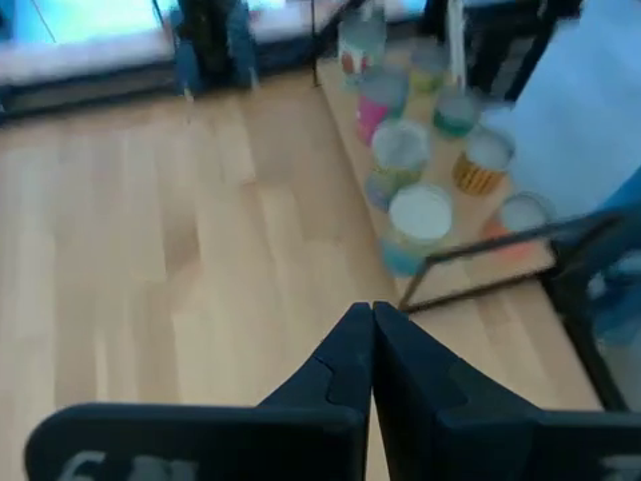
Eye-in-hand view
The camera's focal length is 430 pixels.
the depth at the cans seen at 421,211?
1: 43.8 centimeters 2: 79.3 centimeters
1
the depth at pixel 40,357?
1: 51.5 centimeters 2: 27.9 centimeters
1
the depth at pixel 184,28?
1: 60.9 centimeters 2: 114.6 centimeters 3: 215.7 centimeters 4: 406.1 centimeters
1
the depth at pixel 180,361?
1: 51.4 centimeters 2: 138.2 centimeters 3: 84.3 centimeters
1
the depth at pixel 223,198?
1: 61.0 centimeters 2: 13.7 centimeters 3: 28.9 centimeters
1
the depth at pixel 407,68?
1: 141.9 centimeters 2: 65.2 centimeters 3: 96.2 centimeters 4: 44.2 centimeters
2
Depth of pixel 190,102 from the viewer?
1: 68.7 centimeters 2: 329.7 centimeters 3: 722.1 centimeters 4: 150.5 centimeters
1
